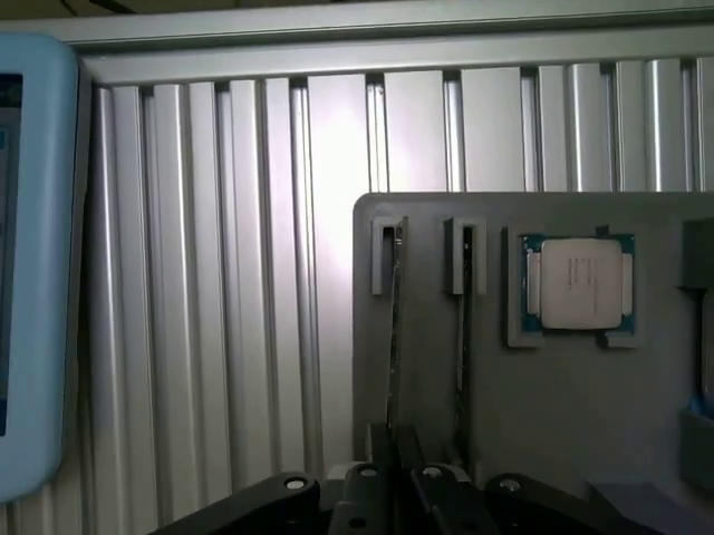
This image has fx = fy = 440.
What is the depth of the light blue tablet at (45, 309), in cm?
20.1
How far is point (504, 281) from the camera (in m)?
0.213
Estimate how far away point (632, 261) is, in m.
0.204
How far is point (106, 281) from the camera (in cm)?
23.0
